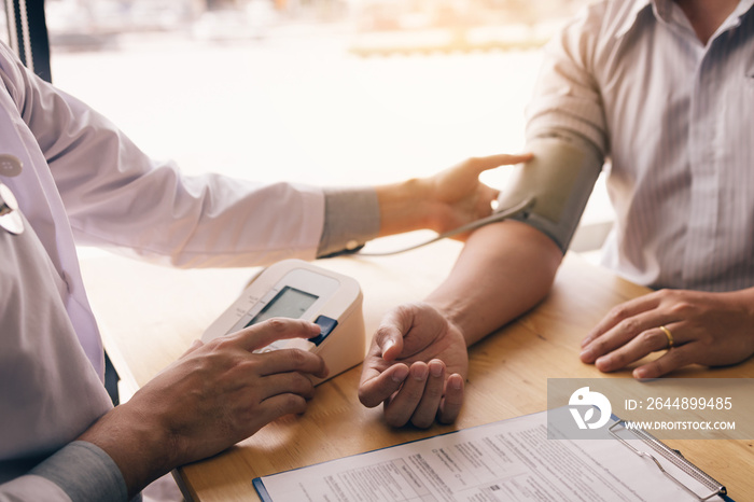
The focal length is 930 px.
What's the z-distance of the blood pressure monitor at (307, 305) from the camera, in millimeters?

869 millimeters

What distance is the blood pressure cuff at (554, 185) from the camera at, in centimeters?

105.4 centimeters

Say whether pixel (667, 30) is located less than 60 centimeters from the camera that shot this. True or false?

false

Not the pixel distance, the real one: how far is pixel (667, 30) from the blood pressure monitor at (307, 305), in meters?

0.524 meters

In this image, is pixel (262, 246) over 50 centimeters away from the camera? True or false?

true

